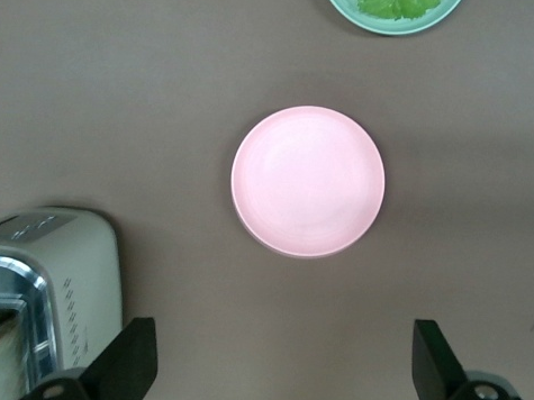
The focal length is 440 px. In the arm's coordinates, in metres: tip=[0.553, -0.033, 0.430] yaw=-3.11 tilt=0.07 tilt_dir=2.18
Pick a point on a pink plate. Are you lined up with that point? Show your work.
Pink plate: at (306, 179)
Going straight down, the gripper lands at: (292, 183)
Offset right in the picture ~ 0.018 m
Offset up in the picture ~ 0.004 m
Picture right, in the arm's axes = (cos(yaw), sin(yaw)) = (cos(-3.11), sin(-3.11)) = (-1.000, -0.032)
Picture up, in the arm's axes = (-sin(yaw), cos(yaw)) = (0.032, -1.000)
Move = offset right * picture right + offset up * picture up = 0.018 * (-1.000, -0.032) + 0.004 * (0.032, -1.000) = (-0.018, -0.005) m
Goal = tip + move = (0.553, -0.033) + (-0.018, -0.005) = (0.535, -0.038) m
Distance to move = sqrt((-0.018)**2 + (-0.005)**2) = 0.019 m
Lined up (within 0.02 m)? 0.019 < 0.02, so yes
